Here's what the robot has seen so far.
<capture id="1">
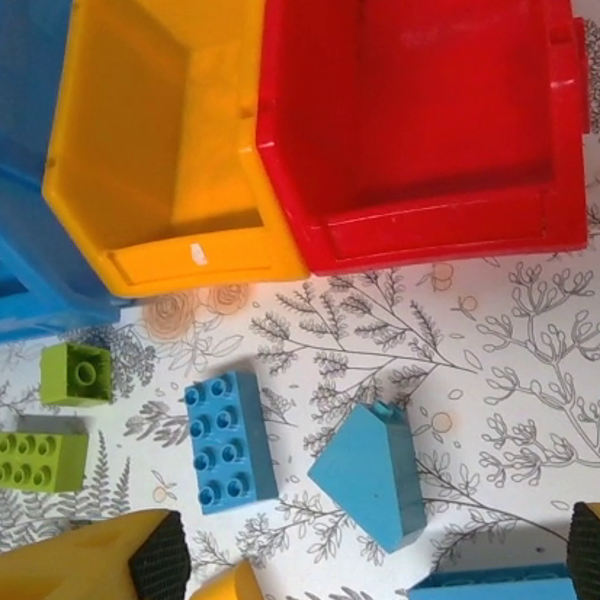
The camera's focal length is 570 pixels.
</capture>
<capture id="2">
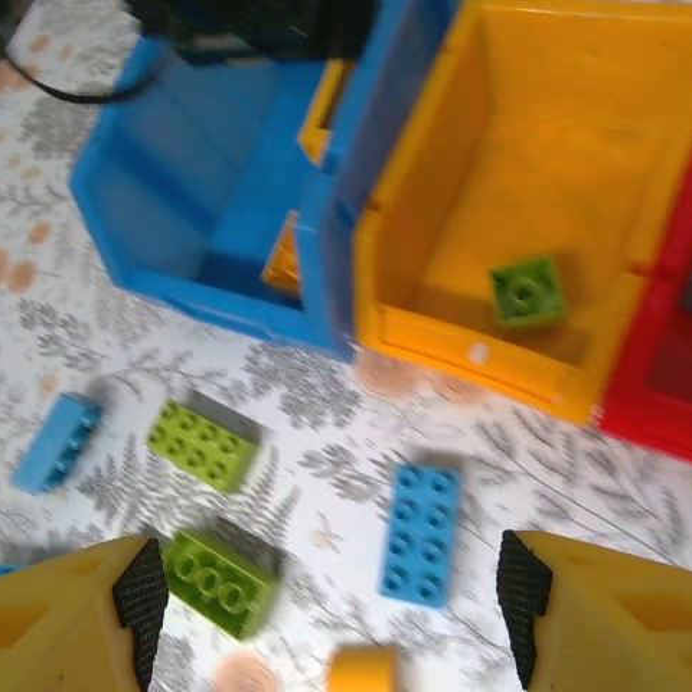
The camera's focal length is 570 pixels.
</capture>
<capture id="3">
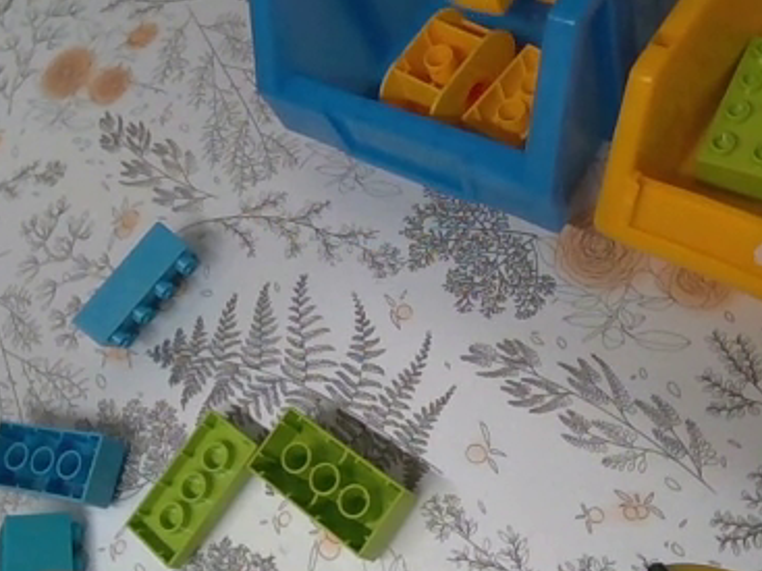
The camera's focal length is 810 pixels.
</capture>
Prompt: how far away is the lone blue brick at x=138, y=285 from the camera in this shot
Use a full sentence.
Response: Looking through the camera, the lone blue brick at x=138, y=285 is about 390 mm away.

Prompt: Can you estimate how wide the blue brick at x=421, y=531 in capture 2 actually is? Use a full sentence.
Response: In reality, the blue brick at x=421, y=531 in capture 2 is 33 mm wide.

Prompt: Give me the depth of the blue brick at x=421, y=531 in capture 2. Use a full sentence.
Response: The photo places the blue brick at x=421, y=531 in capture 2 at a depth of 268 mm.

